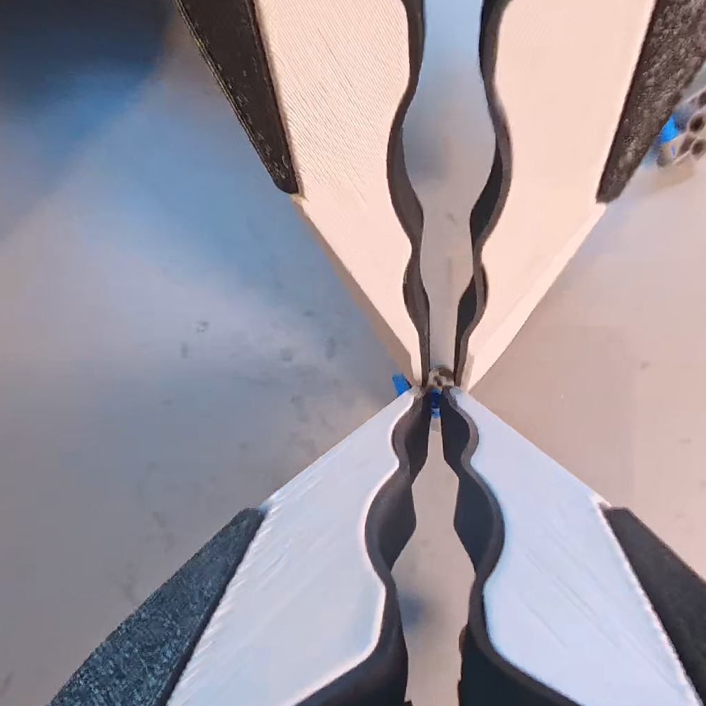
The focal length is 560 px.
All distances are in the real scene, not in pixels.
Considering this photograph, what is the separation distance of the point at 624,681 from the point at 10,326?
0.699 feet

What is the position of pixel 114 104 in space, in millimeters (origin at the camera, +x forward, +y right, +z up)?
(231, -77, 80)

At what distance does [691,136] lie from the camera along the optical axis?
0.169 metres

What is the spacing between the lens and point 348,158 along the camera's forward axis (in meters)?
0.118

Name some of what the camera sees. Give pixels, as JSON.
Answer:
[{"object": "blue pin", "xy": [402, 386]}]

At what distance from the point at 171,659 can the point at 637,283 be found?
0.162 m

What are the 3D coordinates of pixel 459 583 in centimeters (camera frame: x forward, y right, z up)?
(15.2, 3.2, -6.8)

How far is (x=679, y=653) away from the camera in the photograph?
2.35 inches

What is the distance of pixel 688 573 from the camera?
7.2cm

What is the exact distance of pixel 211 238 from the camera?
8.12 inches

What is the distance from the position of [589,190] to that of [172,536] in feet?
0.486

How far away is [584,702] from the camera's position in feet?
0.182

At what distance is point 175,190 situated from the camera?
0.705 feet

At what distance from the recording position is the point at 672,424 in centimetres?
15.3
